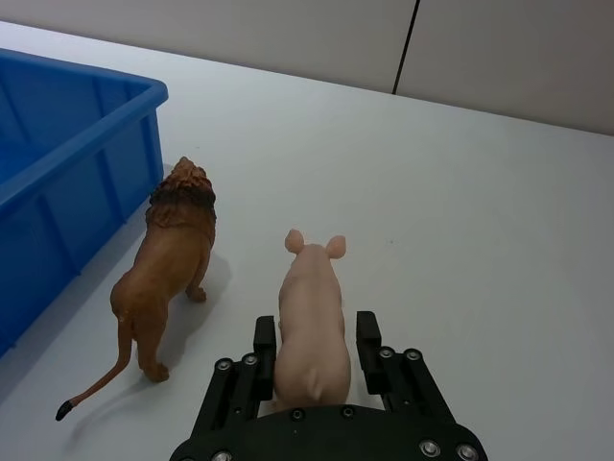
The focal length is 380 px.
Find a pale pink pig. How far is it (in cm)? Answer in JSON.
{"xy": [313, 316], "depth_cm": 15.9}
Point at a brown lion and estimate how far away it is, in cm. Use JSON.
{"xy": [167, 260], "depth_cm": 16.8}
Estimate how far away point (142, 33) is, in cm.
50.2
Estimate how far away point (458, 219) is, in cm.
30.1
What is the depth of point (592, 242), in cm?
29.7
